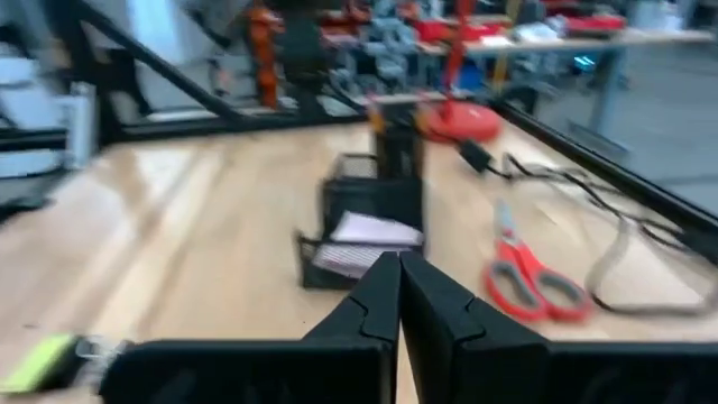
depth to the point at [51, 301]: 0.306 m
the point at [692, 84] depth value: 3.870 m
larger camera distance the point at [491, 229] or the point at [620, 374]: the point at [491, 229]
